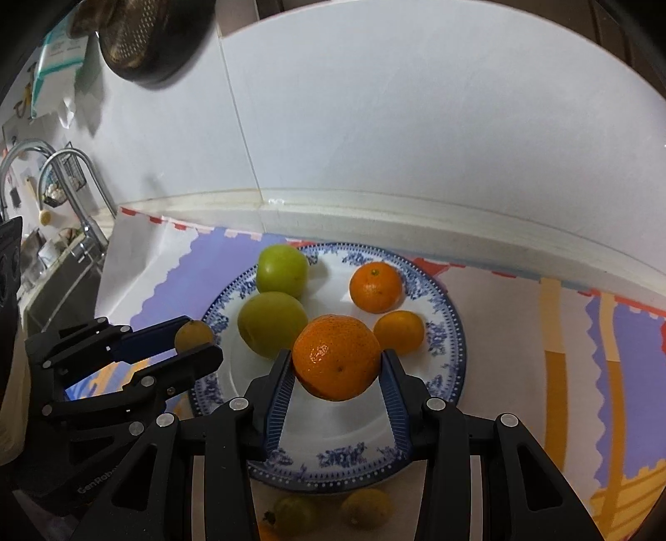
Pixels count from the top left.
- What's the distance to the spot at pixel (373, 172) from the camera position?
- 8.3 in
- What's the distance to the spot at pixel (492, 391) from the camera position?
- 5.8 in
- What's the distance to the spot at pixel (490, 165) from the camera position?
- 6.4 in
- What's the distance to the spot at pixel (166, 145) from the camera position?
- 10.1 in
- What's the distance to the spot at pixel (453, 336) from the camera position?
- 6.7 in
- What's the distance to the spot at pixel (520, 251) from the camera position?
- 7.5 in
